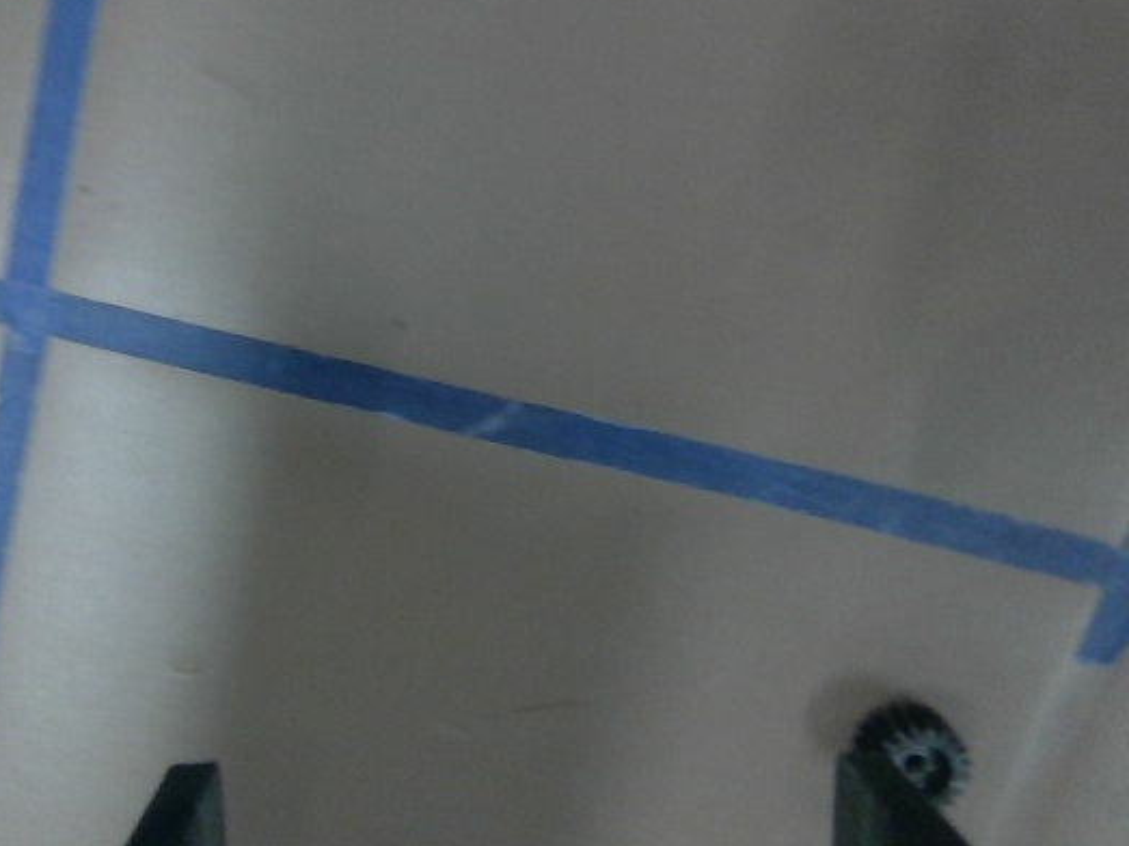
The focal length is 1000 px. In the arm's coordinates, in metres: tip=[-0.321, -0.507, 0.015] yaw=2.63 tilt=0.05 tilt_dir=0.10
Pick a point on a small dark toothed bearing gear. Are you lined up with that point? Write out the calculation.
Small dark toothed bearing gear: pixel (905, 730)
Where the gripper would land: (514, 652)
Offset right in the image ≈ 0.081 m
Offset up in the image ≈ -0.016 m
Image right, in the arm's axes = (cos(yaw), sin(yaw)) = (cos(2.63), sin(2.63)) = (-0.872, 0.490)
Image up, in the arm's axes = (-sin(yaw), cos(yaw)) = (-0.490, -0.872)
Move = offset right × image right + offset up × image up = 0.081 × (-0.872, 0.490) + (-0.016) × (-0.490, -0.872) = (-0.063, 0.054) m
Target = tip + move = (-0.321, -0.507) + (-0.063, 0.054) = (-0.384, -0.453) m
Length of the move = √((-0.063)² + 0.054²) = 0.083 m
Lined up (within 0.02 m)? 0.083 ≥ 0.02, so no
